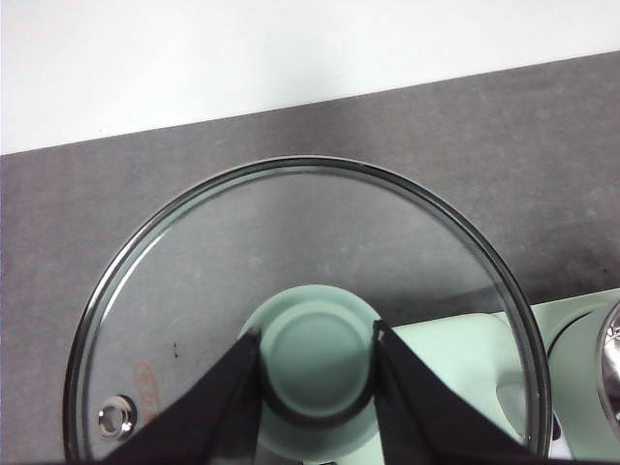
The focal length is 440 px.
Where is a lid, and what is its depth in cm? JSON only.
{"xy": [272, 227], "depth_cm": 49.2}
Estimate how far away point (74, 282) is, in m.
0.481
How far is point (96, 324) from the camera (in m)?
0.155
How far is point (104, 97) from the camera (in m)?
0.496
